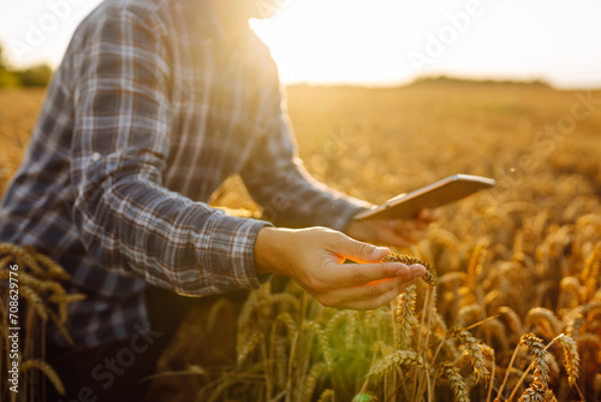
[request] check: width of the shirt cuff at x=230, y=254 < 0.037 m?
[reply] no
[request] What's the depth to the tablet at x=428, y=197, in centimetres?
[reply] 82.6 cm
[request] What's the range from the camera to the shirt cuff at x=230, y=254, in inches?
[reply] 24.6 in
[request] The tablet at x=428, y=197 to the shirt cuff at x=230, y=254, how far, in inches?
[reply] 13.4 in
